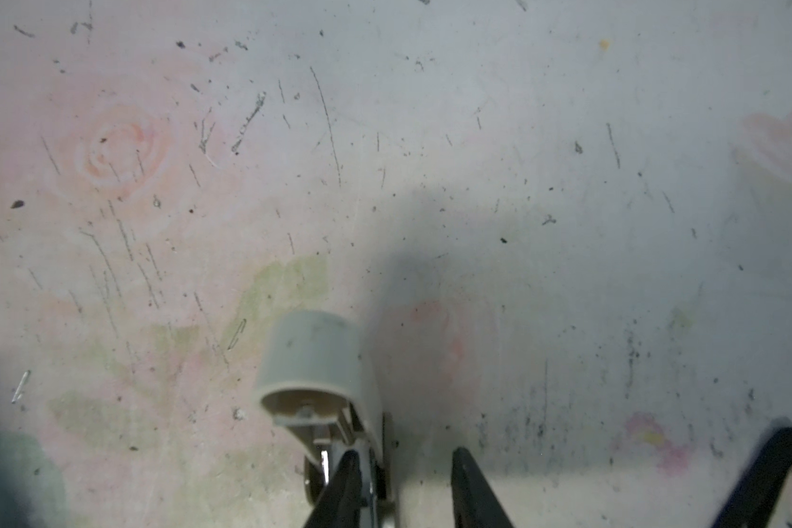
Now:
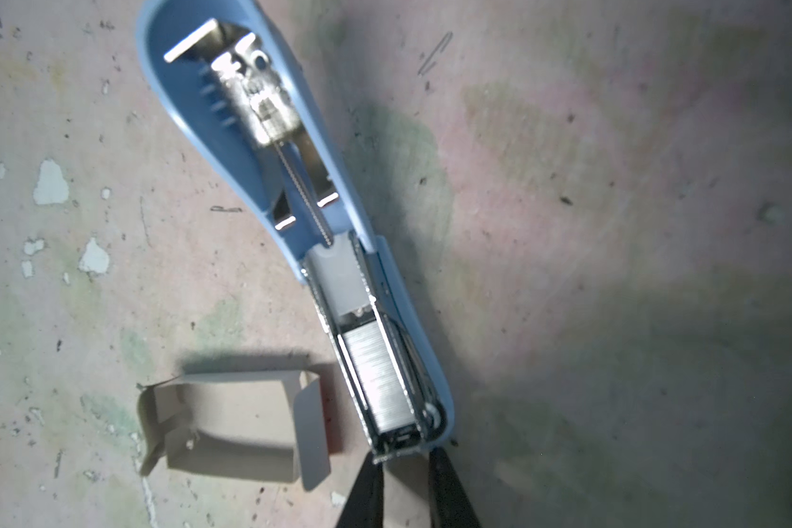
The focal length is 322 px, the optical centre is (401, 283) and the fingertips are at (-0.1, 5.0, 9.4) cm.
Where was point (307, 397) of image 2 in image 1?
out of view
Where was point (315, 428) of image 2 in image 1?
out of view
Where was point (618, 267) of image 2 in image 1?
[177, 476]
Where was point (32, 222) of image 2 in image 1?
out of view
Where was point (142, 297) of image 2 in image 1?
out of view
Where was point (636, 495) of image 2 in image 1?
out of view
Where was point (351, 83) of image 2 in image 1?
out of view
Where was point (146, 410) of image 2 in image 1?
out of view
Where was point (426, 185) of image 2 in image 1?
[40, 474]
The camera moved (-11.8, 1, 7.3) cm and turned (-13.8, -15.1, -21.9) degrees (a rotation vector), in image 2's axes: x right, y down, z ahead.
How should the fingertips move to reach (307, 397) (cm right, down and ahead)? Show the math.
Same point in image 1: out of view, so can't triangulate
Estimated depth ≈ 9.9 cm
Right of the camera ≈ -2.9 cm
Down from the camera ≈ 3.3 cm
Offset = (right, down, depth) - fingertips = (-2.9, 3.3, 9.9) - (-0.1, 5.0, 9.4) = (-2.8, -1.7, 0.5) cm
Would the fingertips close on that exact spot? maybe
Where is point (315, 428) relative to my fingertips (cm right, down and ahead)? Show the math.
Same point in image 1: out of view, so can't triangulate
Estimated depth ≈ 10.1 cm
Right of the camera ≈ -2.7 cm
Down from the camera ≈ 4.3 cm
Offset = (right, down, depth) - fingertips = (-2.7, 4.3, 10.1) - (-0.1, 5.0, 9.4) = (-2.6, -0.7, 0.7) cm
Would the fingertips close on that exact spot? maybe
